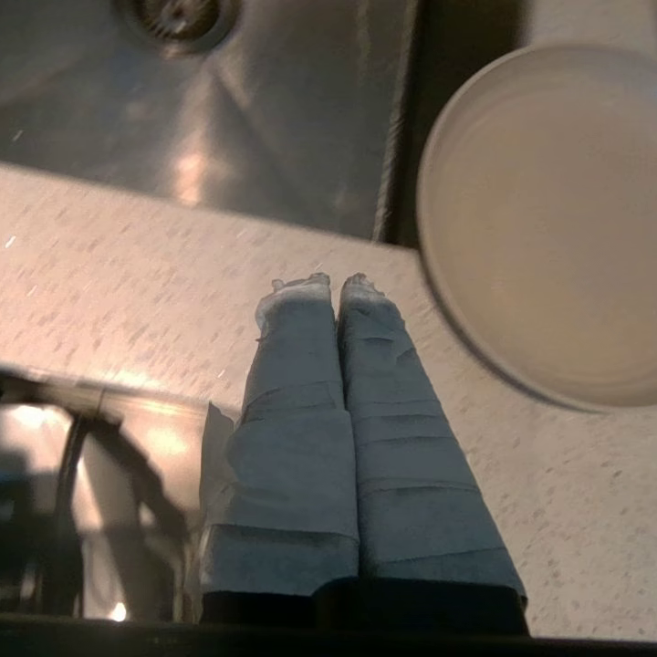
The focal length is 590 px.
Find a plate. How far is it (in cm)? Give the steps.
Location: (596, 224)
Endpoints: (590, 44), (607, 407)
Size in pixels = √((607 − 590)² + (407 − 44)²) = 363 px
Physical size ≈ 19.6 cm
Depth = focal length × physical size ÷ size in pixels = 590 × 19.6 ÷ 363 = 31.9 cm
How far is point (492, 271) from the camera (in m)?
0.31
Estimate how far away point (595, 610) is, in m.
0.29
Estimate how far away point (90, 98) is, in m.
0.56
